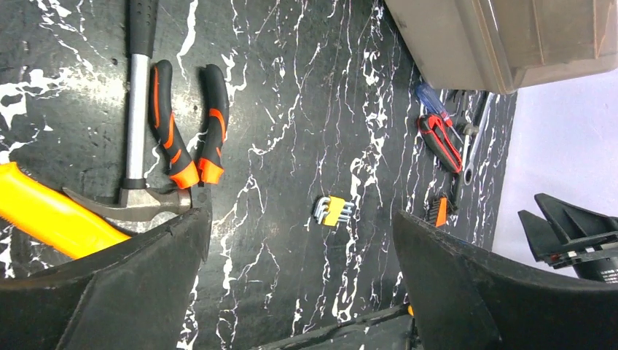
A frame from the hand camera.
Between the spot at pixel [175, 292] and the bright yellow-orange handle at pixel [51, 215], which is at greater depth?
The bright yellow-orange handle at pixel [51, 215]

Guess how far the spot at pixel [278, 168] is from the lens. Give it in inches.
12.6 inches

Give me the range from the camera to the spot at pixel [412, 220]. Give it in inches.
4.9 inches

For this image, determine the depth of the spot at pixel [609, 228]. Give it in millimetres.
410 millimetres

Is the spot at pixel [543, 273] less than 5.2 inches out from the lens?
Yes

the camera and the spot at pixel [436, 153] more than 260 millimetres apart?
Yes

